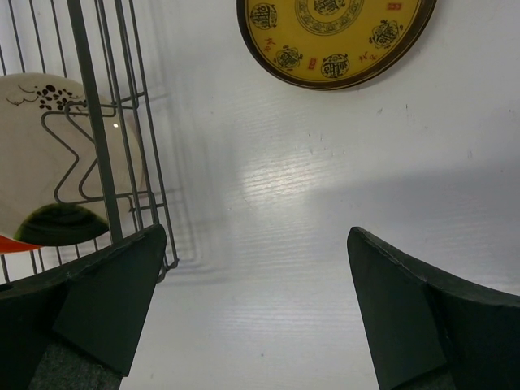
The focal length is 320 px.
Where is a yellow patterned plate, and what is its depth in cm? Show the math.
Position in the image: (317, 44)
Edge pixels: (246, 44), (412, 44)
Size in pixels = 412 - 246 = 166 px
Actual size ≈ 13.1 cm
Depth = focal length * actual size / size in pixels = 320 * 13.1 / 166 = 25.3 cm
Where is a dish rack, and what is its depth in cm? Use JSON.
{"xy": [38, 30], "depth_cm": 37.4}
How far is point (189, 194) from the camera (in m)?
0.323
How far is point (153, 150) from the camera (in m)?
0.331
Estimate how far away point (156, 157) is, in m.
0.331
